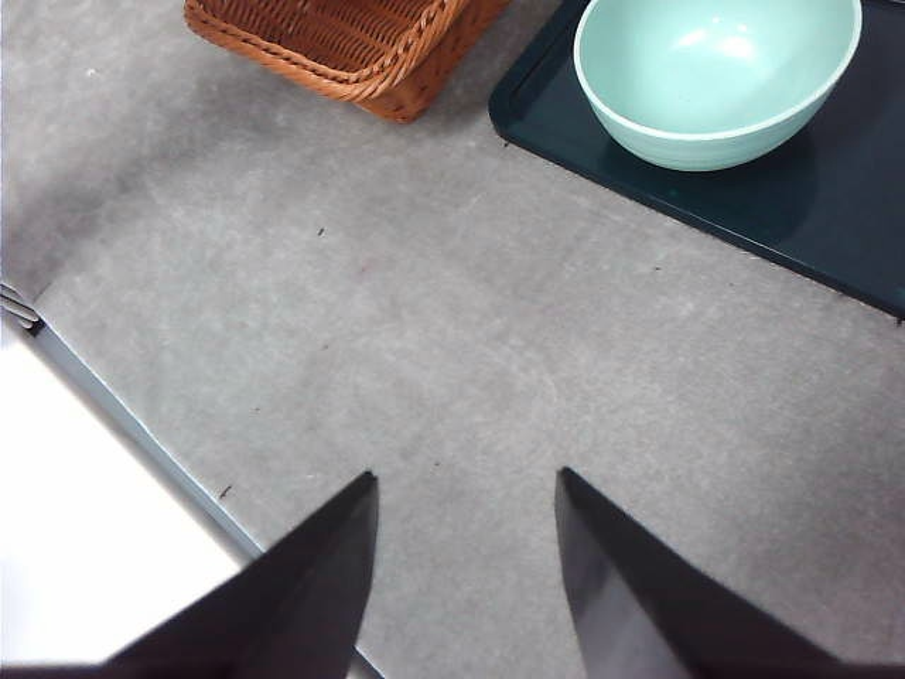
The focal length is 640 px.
How do I reposition the tool tip sideways and up or down so it's aimed at the dark tray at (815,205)? -> Right: 164 mm, up: 21 mm.
In your own frame, how far and which ways do you need to move to touch the teal bowl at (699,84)? -> Right: 125 mm, up: 75 mm, forward: 264 mm.
In the direction the gripper is pointing, how far off is the dark tray? -> Around 198 mm.
